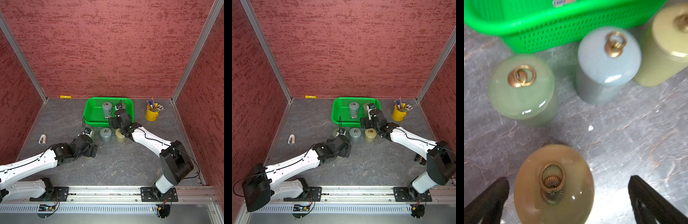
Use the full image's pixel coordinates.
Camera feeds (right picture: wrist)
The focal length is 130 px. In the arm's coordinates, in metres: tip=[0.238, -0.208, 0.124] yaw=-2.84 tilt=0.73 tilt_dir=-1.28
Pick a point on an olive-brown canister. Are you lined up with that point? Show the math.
Olive-brown canister: at (553, 186)
Going straight down, the gripper lands at: (568, 175)
Offset right in the image ≈ -0.013 m
Offset up in the image ≈ -0.006 m
Image right, in the arm's axes = (cos(yaw), sin(yaw)) = (cos(-2.84), sin(-2.84)) = (-0.955, -0.297)
Image up, in the arm's axes = (-sin(yaw), cos(yaw)) = (0.297, -0.955)
Move = offset right × image right + offset up × image up = -0.013 × (-0.955, -0.297) + (-0.006) × (0.297, -0.955) = (0.011, 0.010) m
New position = tip + move = (0.238, -0.208) + (0.011, 0.010) = (0.249, -0.198) m
Length of the move = √(0.011² + 0.010²) = 0.015 m
Lined up (within 0.02 m)? 0.015 < 0.02, so yes
